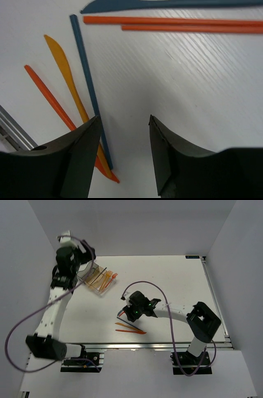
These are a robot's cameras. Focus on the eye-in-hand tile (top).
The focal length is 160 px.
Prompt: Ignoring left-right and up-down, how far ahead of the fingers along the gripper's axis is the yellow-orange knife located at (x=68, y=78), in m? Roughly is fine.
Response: ~0.06 m

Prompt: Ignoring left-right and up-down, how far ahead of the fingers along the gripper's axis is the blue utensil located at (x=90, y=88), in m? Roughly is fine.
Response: ~0.05 m

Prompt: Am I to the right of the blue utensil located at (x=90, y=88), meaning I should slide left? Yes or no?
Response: yes

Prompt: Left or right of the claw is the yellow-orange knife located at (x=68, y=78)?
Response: left

